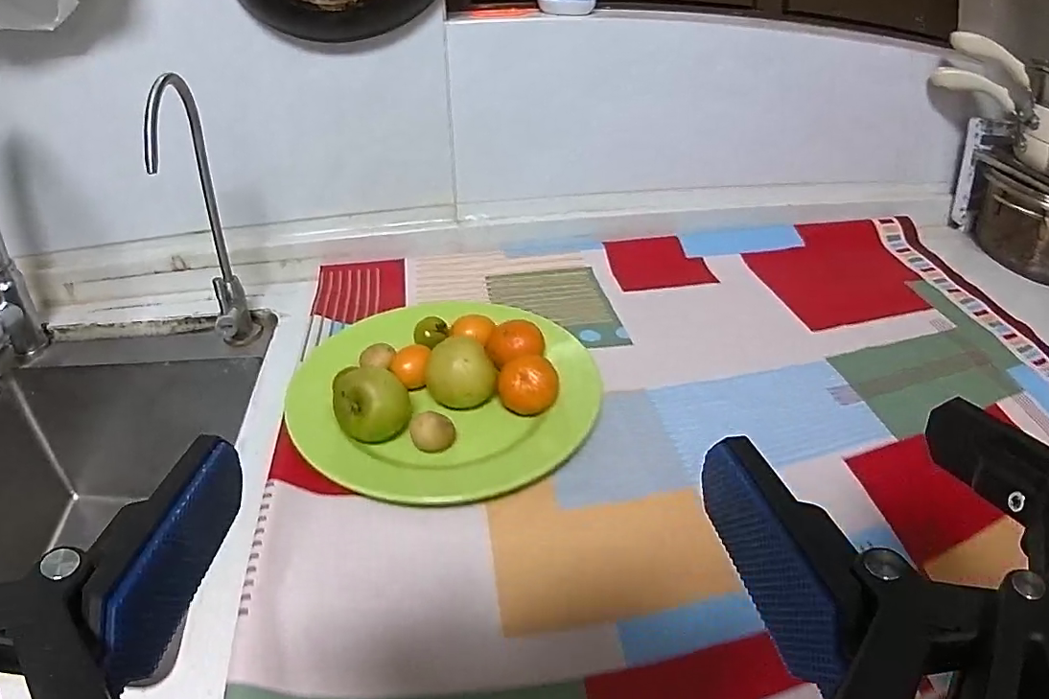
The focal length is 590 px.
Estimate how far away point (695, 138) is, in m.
0.60
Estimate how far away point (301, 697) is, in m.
0.22
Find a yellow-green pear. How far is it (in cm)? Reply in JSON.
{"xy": [460, 371], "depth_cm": 38.7}
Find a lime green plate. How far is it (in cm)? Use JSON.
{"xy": [506, 470], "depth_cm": 33.7}
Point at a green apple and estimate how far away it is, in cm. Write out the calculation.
Pixel: (369, 405)
Endpoints: (332, 405), (411, 405)
Size in the image = 411 − 332 = 79 px
True size ≈ 5.1 cm
Distance from the camera = focal length × true size / size in the image = 590 × 5.1 / 79 = 38.1 cm
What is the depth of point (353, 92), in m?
0.55
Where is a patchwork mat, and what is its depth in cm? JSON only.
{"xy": [670, 546], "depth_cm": 29.2}
